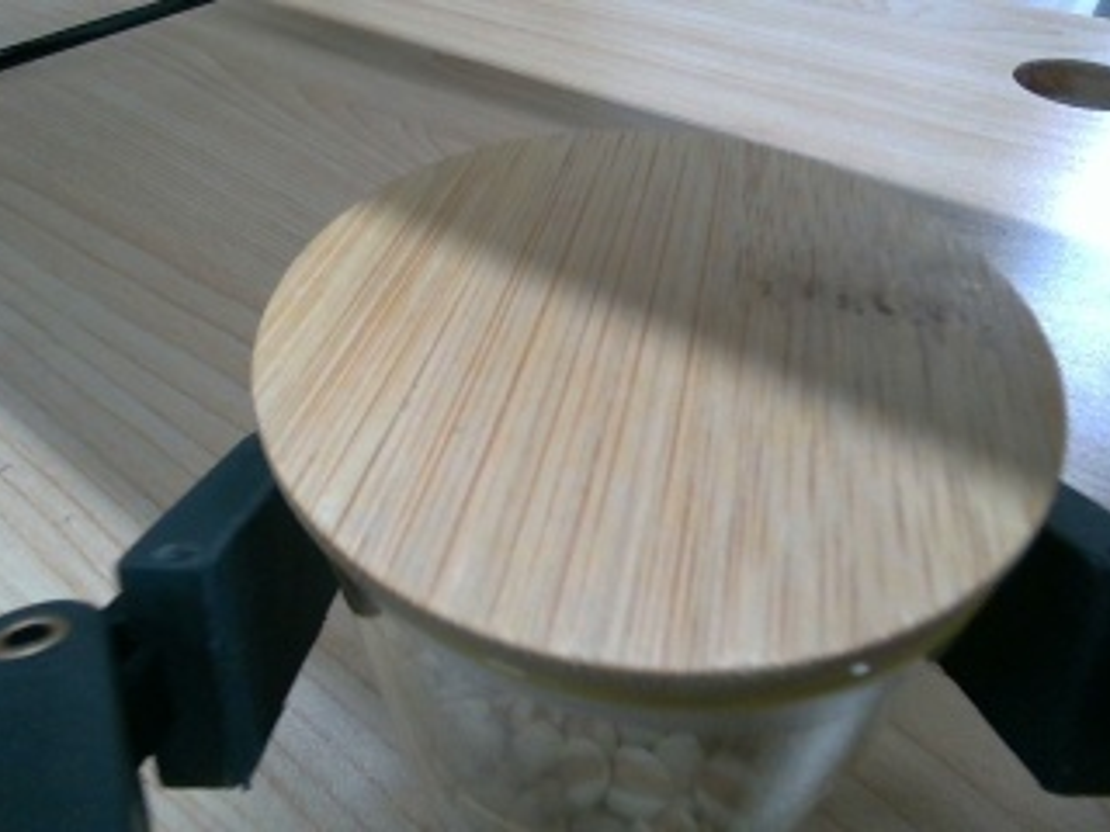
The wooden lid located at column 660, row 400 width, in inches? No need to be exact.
Approx. 2 in.
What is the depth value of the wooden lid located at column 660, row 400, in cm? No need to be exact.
Approx. 6 cm.
